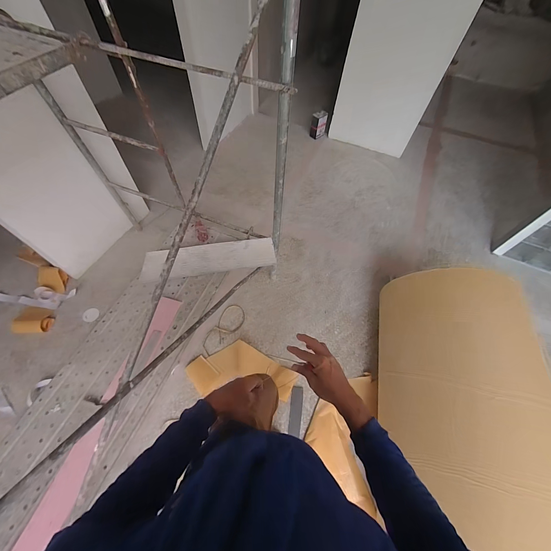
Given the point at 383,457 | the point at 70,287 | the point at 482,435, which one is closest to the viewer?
the point at 383,457

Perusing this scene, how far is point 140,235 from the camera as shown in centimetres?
211.9

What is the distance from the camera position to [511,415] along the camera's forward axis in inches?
36.86

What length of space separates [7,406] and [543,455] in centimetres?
253.6

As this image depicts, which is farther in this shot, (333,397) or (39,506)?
(39,506)

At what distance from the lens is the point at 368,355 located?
1.63 meters

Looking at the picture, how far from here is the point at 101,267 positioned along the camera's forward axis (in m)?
1.89

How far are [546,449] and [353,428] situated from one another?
937 millimetres

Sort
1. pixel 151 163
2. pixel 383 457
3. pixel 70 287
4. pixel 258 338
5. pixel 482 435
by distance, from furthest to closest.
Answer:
pixel 151 163 > pixel 70 287 > pixel 258 338 > pixel 482 435 > pixel 383 457

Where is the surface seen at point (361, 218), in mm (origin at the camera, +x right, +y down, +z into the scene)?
(786, -519, 2269)

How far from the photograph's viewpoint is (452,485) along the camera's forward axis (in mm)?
1135

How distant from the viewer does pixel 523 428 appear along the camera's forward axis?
907 millimetres

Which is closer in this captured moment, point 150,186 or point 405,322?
point 405,322

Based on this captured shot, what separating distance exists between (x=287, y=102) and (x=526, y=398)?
1343mm

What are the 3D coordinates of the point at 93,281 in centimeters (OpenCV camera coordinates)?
(-134.3, 4.7, 181.9)

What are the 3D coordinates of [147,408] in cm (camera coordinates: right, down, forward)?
(-51.2, 53.3, 98.8)

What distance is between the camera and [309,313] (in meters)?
1.80

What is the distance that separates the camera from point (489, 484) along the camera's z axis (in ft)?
3.38

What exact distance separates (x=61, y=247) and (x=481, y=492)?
8.837 ft

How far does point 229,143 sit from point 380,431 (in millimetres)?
2565

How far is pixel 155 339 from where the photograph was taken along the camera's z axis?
1.12 metres

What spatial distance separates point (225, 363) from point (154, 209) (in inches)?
58.42

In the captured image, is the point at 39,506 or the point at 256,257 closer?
the point at 39,506
